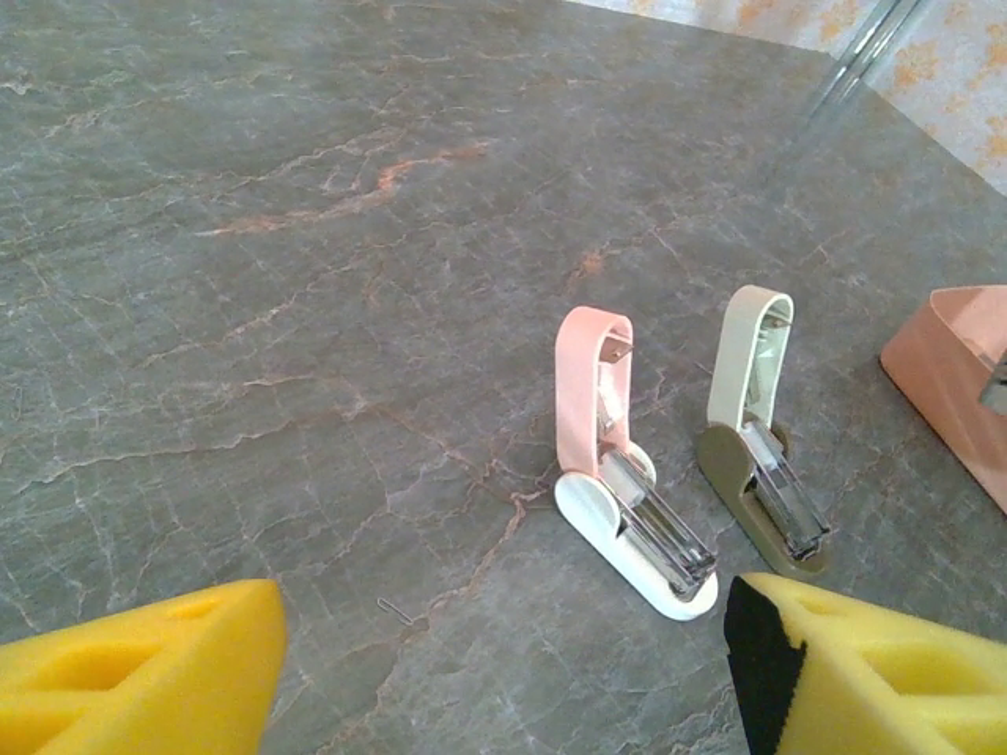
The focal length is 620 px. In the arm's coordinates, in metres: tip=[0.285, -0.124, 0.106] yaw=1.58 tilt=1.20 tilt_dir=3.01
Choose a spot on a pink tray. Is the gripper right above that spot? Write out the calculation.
Pink tray: at (960, 394)
Spot straight below the gripper: (385, 739)
Error right in the image ≈ 0.268 m
Error up in the image ≈ 0.164 m
Image right, in the arm's axes = (cos(yaw), sin(yaw)) = (cos(1.58), sin(1.58)) = (-0.009, 1.000)
Image up, in the arm's axes = (-sin(yaw), cos(yaw)) = (-1.000, -0.009)
Move = error right × image right + error up × image up = 0.268 × (-0.009, 1.000) + 0.164 × (-1.000, -0.009) = (-0.166, 0.267) m
Target = tip + move = (0.285, -0.124) + (-0.166, 0.267) = (0.119, 0.143) m
Length of the move = √((-0.166)² + 0.267²) = 0.314 m
Lined up (within 0.02 m)? 0.314 ≥ 0.02, so no
